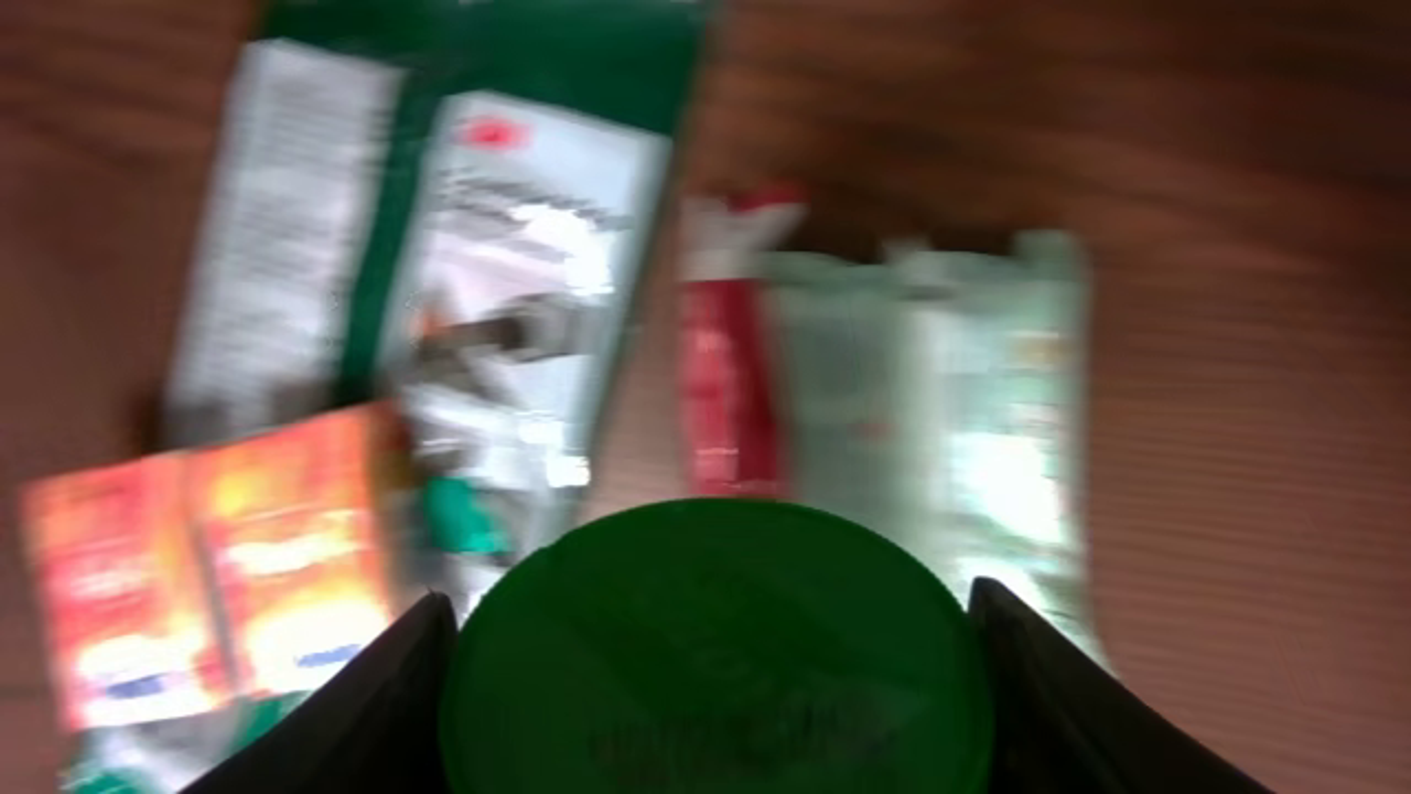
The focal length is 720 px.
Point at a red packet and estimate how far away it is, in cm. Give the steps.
Location: (135, 653)
Edge pixels: (98, 469), (146, 721)
Apparent size = √((146 - 98)² + (721 - 469)²) = 257 px
True size ≈ 7.2 cm
Depth = focal length · true size / apparent size = 720 · 7.2 / 257 = 20.2 cm
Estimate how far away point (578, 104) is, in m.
0.21
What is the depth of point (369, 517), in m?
0.19
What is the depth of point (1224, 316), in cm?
19.6
